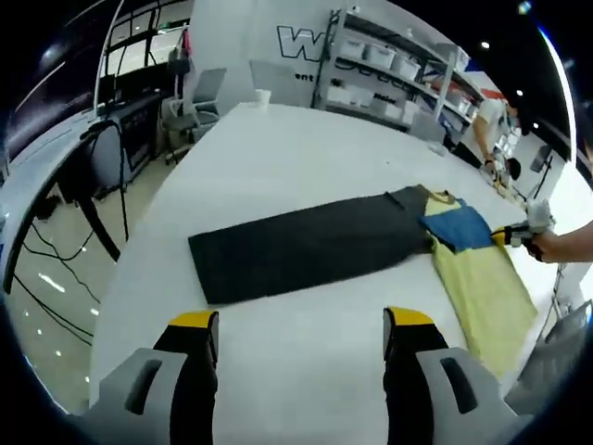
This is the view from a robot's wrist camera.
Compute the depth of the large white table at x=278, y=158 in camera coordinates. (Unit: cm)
36.5

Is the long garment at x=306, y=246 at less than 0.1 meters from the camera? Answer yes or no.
no

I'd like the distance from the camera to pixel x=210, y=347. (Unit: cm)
7.4

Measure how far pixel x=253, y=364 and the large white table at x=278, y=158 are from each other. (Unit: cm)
33.7

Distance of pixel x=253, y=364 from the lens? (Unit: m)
0.118

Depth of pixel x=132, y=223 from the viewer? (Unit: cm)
103.8

